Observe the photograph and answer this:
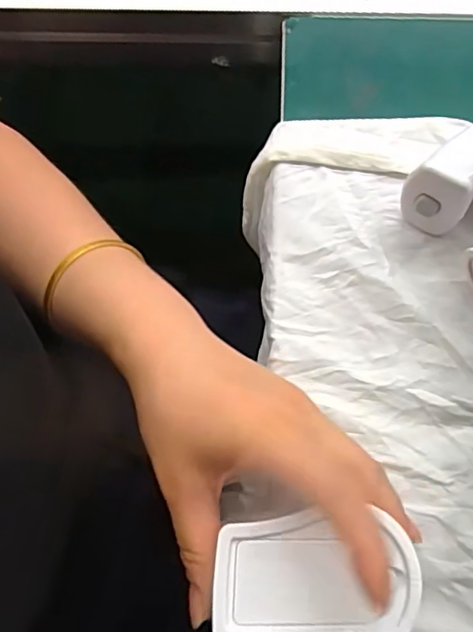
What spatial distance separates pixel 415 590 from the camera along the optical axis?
24.8 cm

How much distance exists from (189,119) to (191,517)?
886mm

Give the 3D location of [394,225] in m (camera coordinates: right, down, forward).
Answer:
(0.105, -0.060, 0.340)

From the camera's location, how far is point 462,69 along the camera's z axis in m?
0.406

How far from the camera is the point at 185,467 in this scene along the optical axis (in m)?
0.263

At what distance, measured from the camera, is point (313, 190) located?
0.347 meters

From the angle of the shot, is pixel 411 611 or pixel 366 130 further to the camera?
pixel 366 130

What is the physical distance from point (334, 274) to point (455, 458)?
0.128 meters

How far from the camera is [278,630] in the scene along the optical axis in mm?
246

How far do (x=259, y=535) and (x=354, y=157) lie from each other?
23.3cm

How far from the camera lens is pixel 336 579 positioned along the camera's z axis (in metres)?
0.252

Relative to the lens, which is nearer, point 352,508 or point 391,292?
point 352,508

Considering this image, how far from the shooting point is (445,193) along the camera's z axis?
0.286 m

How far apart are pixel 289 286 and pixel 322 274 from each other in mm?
22

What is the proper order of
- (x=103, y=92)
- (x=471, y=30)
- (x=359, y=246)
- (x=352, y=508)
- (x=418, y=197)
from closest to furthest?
(x=352, y=508), (x=418, y=197), (x=359, y=246), (x=471, y=30), (x=103, y=92)

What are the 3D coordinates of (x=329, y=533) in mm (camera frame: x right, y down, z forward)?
(44, 96, 255)

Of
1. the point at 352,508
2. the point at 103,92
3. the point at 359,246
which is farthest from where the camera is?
the point at 103,92

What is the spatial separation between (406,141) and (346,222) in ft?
0.230

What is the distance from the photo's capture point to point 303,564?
25.4cm

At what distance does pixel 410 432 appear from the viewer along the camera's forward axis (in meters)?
0.320

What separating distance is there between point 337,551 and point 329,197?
0.203m

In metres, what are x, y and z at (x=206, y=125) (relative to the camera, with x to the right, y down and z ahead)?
(-0.051, -0.368, 1.017)
